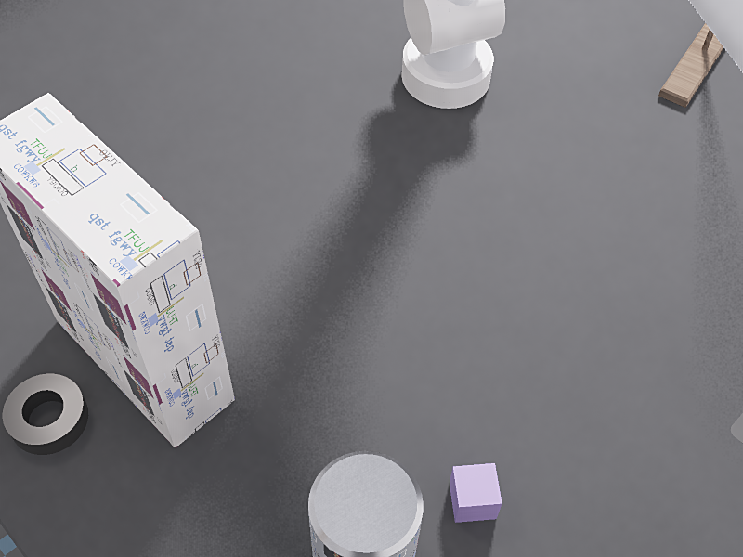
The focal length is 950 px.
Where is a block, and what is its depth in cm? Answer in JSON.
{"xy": [475, 492], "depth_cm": 69.9}
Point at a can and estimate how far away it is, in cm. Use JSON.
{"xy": [365, 508], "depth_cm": 60.9}
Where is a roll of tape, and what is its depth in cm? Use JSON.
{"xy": [54, 432], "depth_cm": 73.3}
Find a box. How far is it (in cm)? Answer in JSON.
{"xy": [115, 266], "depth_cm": 56.7}
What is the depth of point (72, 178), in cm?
60.4
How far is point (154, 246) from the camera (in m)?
0.576
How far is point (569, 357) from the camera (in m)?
0.800
